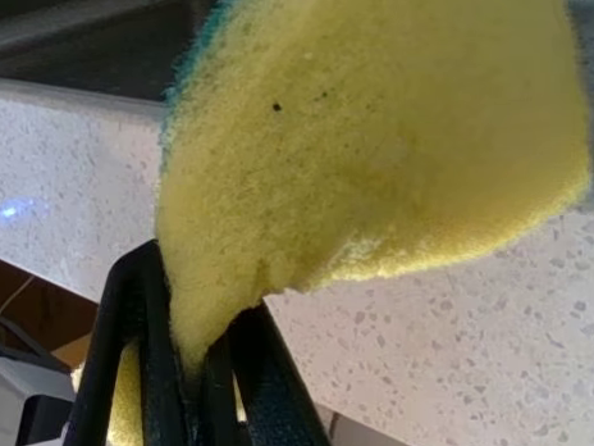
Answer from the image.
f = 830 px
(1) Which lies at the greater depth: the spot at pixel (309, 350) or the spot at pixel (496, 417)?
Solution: spot at pixel (309, 350)
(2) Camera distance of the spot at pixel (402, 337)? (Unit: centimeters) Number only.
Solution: 29.0
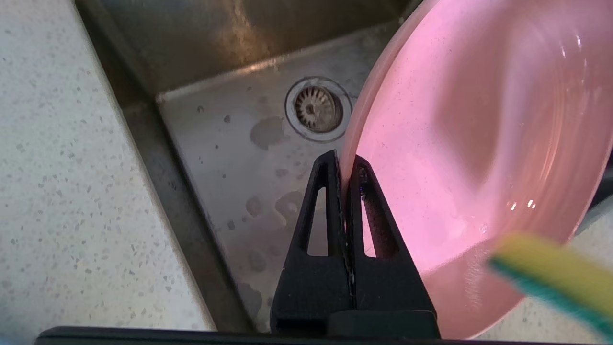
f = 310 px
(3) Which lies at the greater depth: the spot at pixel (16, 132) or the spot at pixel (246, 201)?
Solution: spot at pixel (246, 201)
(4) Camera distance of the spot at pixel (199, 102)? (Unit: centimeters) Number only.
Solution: 47.5
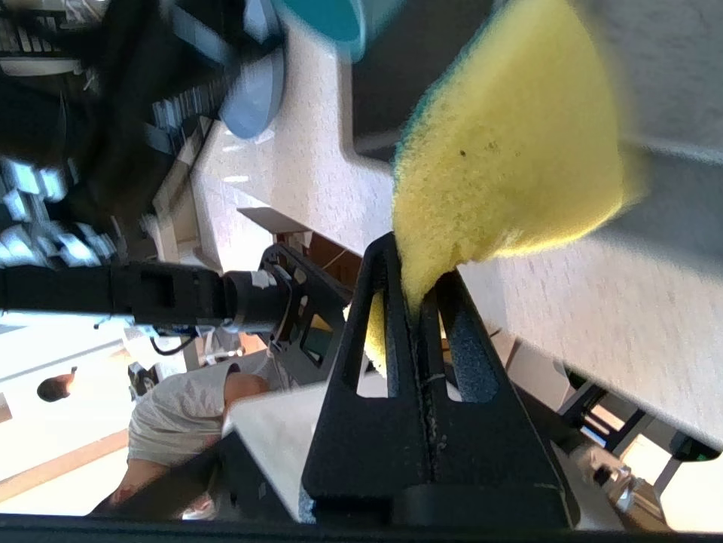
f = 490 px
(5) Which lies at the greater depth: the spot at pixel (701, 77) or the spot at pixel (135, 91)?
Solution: spot at pixel (701, 77)
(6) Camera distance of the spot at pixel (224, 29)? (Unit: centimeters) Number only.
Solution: 25.0
